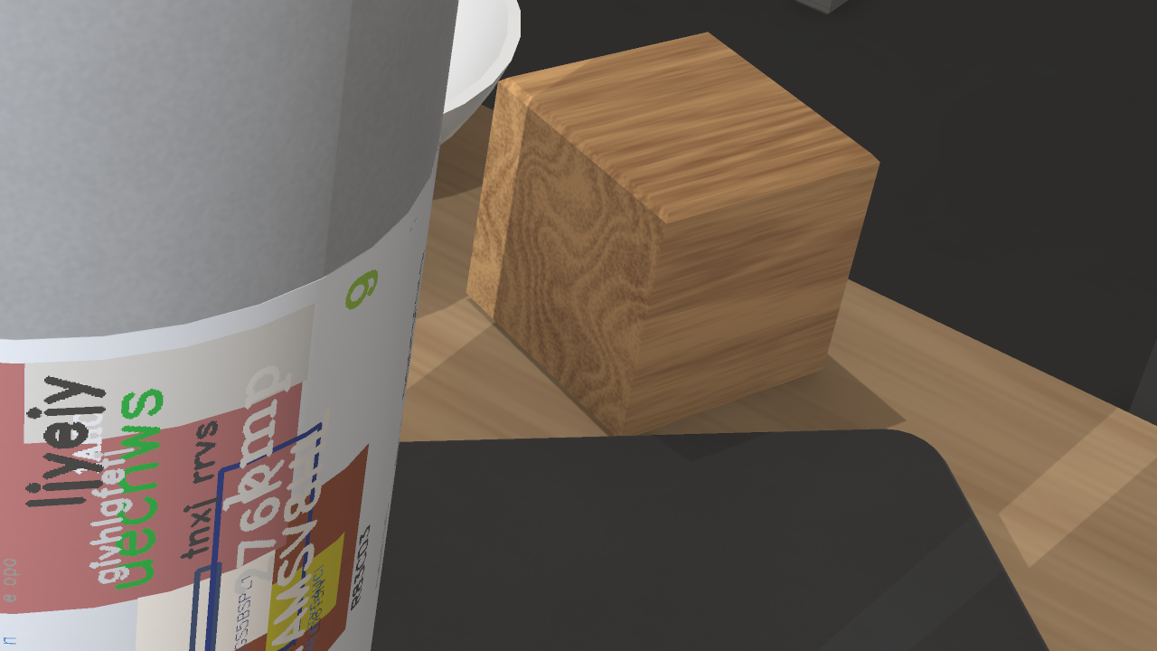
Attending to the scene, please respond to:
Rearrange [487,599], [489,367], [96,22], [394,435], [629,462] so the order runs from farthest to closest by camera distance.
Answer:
[489,367], [629,462], [487,599], [394,435], [96,22]

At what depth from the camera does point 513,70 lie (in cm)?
243.3

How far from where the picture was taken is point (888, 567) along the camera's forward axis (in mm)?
415

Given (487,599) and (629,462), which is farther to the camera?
(629,462)

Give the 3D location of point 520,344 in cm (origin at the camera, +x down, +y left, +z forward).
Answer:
(0.4, 1.2, 46.6)

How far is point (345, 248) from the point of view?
0.691 ft

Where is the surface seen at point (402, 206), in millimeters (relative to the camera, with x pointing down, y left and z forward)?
(-12, 18, 219)

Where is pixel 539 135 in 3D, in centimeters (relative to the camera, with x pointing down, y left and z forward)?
(-3.8, 0.8, 44.0)

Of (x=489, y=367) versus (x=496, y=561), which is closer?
(x=496, y=561)

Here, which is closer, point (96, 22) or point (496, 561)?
point (96, 22)

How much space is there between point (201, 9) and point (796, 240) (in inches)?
10.72

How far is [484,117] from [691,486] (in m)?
0.151

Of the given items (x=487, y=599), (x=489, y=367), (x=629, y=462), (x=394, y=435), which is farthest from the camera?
(x=489, y=367)

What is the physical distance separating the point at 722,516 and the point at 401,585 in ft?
0.220

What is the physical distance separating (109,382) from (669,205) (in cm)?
22.6

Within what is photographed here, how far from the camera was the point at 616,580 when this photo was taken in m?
0.400

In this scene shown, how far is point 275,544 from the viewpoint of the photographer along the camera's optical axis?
0.227 meters

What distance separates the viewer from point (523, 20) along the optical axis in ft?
8.310

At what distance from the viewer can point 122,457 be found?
20.6cm

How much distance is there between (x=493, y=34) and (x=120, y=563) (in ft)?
1.008

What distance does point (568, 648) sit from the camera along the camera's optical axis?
1.260ft

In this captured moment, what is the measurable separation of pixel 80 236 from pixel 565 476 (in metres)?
0.239

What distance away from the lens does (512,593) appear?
15.48 inches
